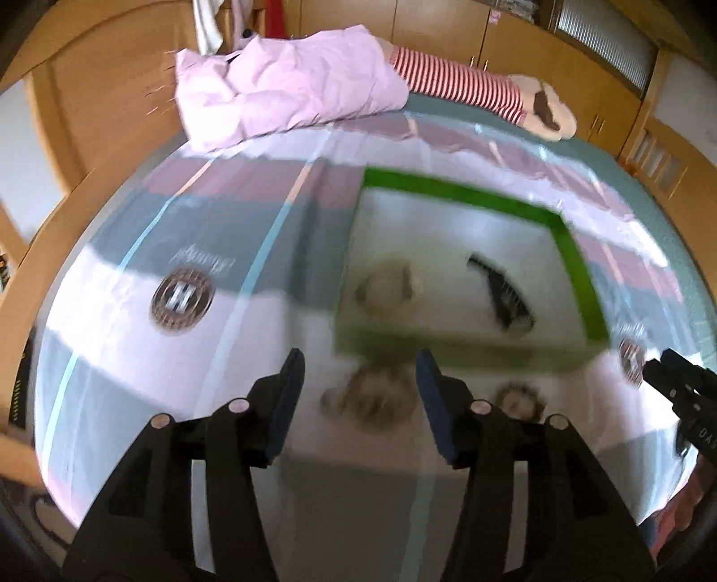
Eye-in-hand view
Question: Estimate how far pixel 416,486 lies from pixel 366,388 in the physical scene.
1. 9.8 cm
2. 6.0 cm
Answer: 1.

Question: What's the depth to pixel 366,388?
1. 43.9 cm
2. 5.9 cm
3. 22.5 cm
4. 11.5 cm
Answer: 3.

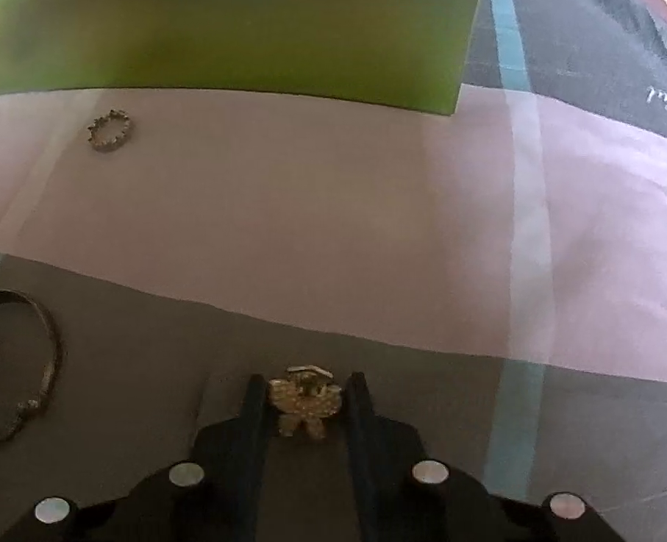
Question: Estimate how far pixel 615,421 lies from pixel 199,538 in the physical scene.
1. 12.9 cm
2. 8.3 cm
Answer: 1.

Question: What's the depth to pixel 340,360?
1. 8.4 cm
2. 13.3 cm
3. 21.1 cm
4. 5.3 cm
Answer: 2.

